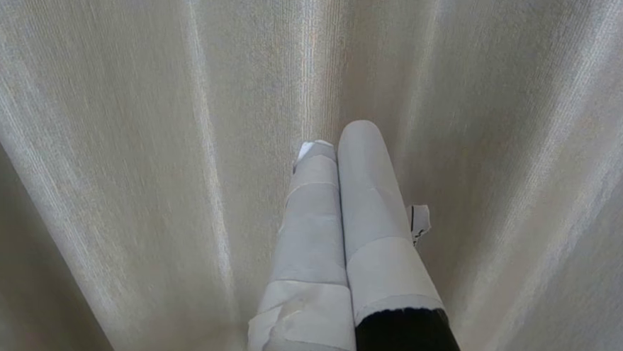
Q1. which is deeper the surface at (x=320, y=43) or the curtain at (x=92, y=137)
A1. The curtain at (x=92, y=137)

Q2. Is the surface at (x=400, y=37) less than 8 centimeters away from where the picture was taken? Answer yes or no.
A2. No

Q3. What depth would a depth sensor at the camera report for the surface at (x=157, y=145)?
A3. 17.5 centimeters

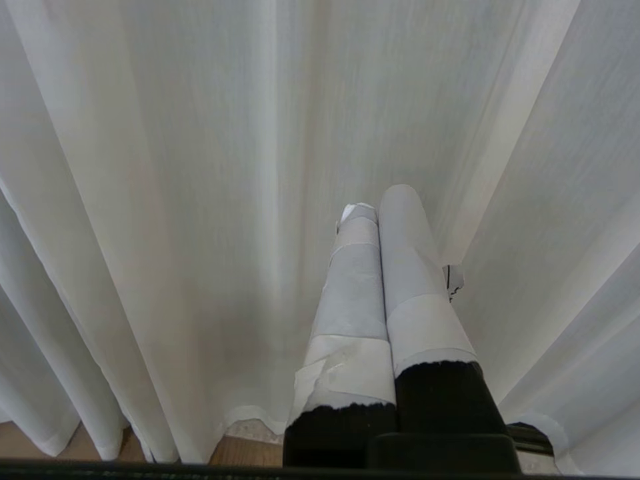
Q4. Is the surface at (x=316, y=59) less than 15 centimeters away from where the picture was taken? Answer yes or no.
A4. No

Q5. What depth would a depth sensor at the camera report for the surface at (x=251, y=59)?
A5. 20.7 centimeters

